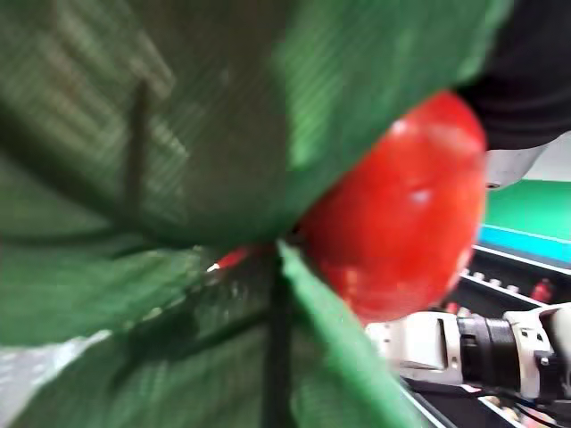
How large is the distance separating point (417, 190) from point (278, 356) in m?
0.040

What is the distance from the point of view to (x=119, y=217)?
66mm

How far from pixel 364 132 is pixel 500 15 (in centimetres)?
2.6

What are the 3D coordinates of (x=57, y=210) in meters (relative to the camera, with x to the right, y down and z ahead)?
(-0.053, -0.003, 0.061)

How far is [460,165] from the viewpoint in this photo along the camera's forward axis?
5.1 cm

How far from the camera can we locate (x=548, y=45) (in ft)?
0.277

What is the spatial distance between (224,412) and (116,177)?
5.2 cm

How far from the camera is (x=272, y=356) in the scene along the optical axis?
0.048 m

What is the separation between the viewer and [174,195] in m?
0.067

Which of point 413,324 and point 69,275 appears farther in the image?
point 413,324

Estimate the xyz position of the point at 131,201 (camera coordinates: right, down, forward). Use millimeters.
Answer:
(-38, -5, 64)

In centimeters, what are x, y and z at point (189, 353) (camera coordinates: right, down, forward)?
(-1.9, 2.4, 5.0)

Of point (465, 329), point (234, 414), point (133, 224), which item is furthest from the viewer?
point (465, 329)

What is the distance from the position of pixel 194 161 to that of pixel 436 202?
0.052 meters

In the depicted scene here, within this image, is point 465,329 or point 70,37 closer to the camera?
point 70,37

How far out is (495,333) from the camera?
8.76 inches

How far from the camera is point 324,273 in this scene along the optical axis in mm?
63

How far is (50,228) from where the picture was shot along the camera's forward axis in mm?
62

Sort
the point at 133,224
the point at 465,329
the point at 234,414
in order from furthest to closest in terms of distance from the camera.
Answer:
the point at 465,329, the point at 133,224, the point at 234,414

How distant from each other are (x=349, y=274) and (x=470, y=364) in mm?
232

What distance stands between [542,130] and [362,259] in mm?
96

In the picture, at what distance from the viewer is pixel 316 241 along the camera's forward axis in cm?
6.1
